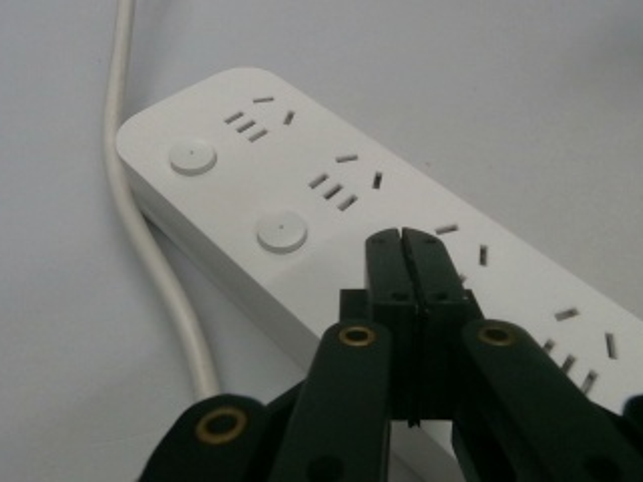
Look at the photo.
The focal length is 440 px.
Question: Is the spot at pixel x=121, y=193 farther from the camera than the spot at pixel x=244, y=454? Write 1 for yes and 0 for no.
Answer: 1

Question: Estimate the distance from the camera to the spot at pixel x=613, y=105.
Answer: 220 millimeters

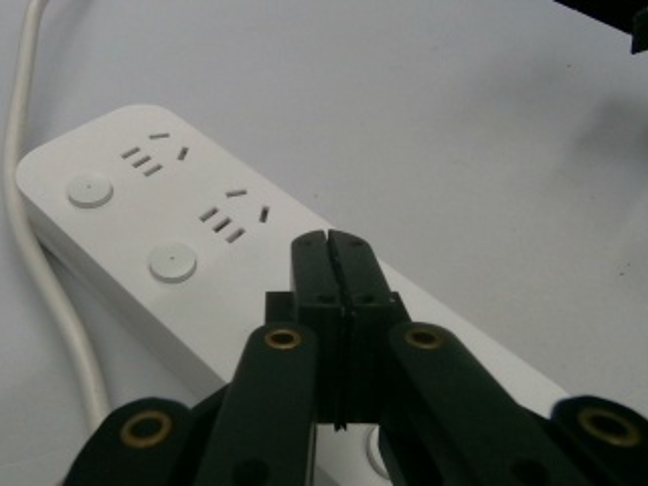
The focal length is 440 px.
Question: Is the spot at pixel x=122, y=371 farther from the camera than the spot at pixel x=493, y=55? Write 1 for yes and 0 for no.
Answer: 0

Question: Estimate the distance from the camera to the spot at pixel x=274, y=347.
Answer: 68 millimeters

